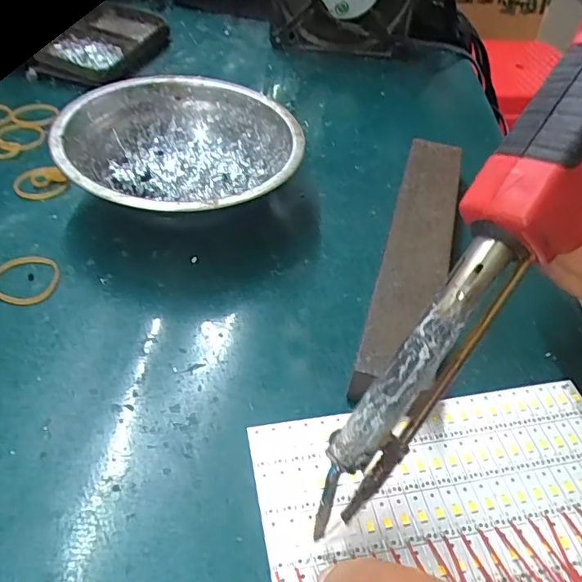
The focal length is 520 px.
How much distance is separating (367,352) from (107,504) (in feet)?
0.359

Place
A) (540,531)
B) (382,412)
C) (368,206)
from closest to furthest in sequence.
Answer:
(382,412) → (540,531) → (368,206)

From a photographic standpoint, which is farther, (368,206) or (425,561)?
(368,206)

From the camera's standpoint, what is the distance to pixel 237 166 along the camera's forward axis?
30.3 cm

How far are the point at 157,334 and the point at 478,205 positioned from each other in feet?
0.469

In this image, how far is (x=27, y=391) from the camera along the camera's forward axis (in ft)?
0.671

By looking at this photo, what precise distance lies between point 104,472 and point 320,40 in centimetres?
40.0

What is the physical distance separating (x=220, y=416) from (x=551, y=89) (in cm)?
16.1

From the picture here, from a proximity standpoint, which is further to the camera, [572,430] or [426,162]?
[426,162]

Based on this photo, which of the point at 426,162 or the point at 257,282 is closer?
the point at 257,282

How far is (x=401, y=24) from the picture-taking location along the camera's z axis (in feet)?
1.448

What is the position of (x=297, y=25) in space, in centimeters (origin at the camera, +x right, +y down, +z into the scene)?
(0.6, -22.6, 44.1)

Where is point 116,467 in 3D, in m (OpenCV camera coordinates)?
(-0.063, 0.063, 0.186)

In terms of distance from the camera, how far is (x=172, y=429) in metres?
0.198

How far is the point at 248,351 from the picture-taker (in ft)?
0.739

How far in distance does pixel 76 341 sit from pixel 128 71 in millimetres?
265

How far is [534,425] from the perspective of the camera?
21.0 centimetres

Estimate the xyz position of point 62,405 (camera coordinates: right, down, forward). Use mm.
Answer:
(-89, 45, 202)

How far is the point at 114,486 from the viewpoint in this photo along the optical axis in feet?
0.595

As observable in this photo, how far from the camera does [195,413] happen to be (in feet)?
0.667

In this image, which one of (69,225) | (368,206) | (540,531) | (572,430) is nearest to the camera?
(540,531)

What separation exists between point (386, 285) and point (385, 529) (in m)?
0.102

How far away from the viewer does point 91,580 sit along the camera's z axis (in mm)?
161
